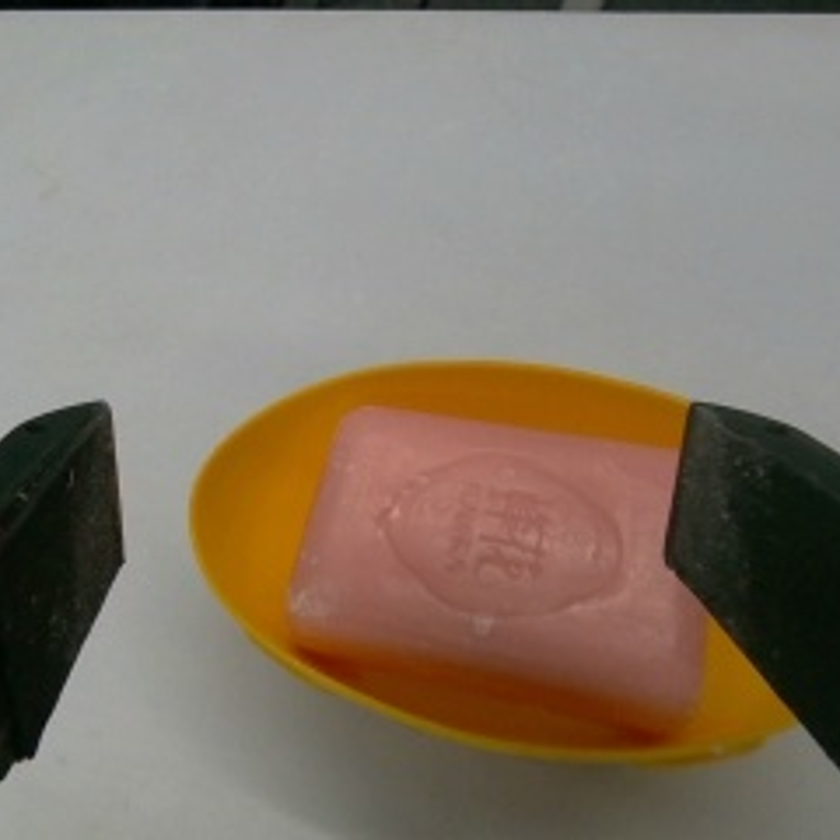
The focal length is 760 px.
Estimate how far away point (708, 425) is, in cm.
9.4
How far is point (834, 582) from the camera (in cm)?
7.6
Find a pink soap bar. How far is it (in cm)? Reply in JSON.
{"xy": [484, 575], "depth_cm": 13.8}
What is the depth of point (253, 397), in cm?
23.9
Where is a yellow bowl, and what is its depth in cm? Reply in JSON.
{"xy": [264, 470], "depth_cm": 17.0}
